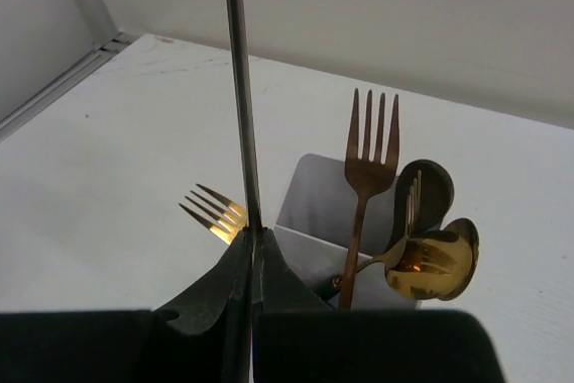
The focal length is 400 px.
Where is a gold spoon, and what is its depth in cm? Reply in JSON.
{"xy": [436, 267], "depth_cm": 18.5}
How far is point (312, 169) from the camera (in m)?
0.262
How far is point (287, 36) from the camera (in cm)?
54.2
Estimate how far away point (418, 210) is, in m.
0.204
